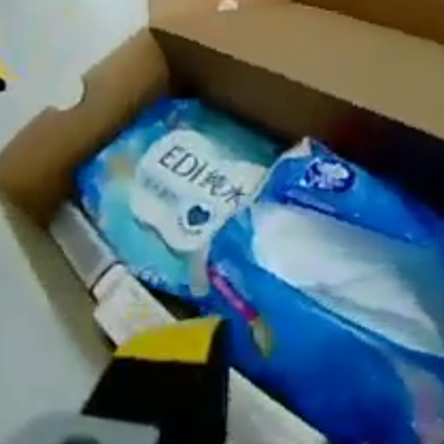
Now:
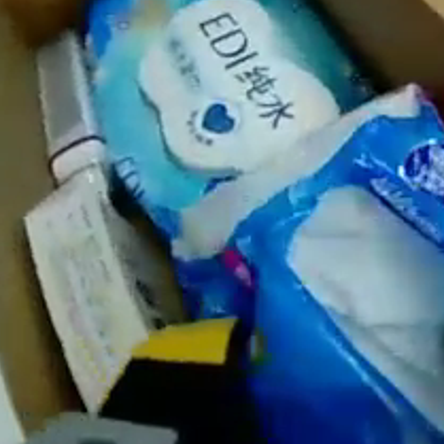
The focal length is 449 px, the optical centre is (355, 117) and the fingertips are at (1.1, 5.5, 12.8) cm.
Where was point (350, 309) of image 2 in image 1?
[319, 283]
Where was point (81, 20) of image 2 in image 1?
[74, 189]
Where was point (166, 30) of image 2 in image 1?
[138, 174]
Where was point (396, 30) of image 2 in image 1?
[291, 108]
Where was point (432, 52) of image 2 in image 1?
[321, 113]
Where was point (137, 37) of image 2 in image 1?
[118, 186]
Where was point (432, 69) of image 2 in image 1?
[324, 124]
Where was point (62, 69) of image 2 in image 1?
[73, 228]
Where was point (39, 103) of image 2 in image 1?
[66, 258]
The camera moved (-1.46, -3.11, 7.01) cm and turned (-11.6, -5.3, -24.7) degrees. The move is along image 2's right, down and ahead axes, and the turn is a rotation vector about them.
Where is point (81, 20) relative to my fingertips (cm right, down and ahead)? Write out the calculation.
In image 1: (74, 189)
Lens distortion: too large to triangulate
Depth by eye ≈ 20.7 cm
Right of the camera ≈ -14.9 cm
Down from the camera ≈ -5.3 cm
From the fingertips = (right, down, depth) − fingertips = (-14.9, -5.3, 20.7) − (1.1, 5.5, 12.8) = (-16.0, -10.8, 7.9) cm
Between the fingers? no
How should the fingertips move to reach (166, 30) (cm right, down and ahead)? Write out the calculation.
In image 1: (138, 174)
Lens distortion: too large to triangulate
Depth by eye ≈ 20.7 cm
Right of the camera ≈ -9.4 cm
Down from the camera ≈ -4.3 cm
From the fingertips = (right, down, depth) − fingertips = (-9.4, -4.3, 20.7) − (1.1, 5.5, 12.8) = (-10.5, -9.8, 7.9) cm
Between the fingers? no
